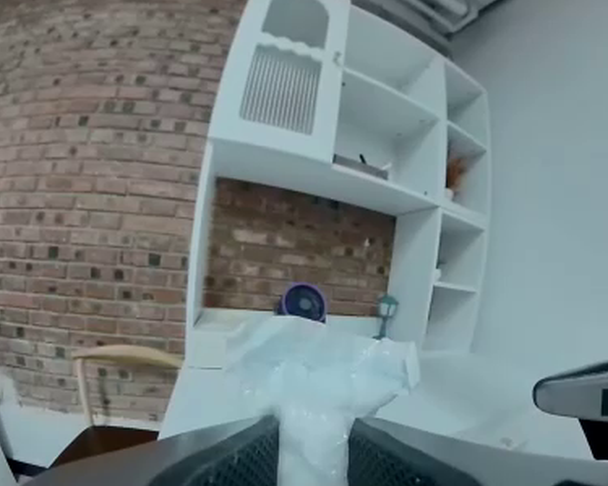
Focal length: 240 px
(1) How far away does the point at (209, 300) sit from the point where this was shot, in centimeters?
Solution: Around 79.8 cm.
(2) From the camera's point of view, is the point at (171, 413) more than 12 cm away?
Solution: Yes.
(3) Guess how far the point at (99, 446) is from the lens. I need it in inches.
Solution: 17.2 in or so.
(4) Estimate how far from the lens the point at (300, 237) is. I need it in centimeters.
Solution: Around 92.4 cm.
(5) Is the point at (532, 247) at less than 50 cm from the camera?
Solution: No.
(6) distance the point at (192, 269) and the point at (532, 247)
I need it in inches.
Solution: roughly 45.0 in
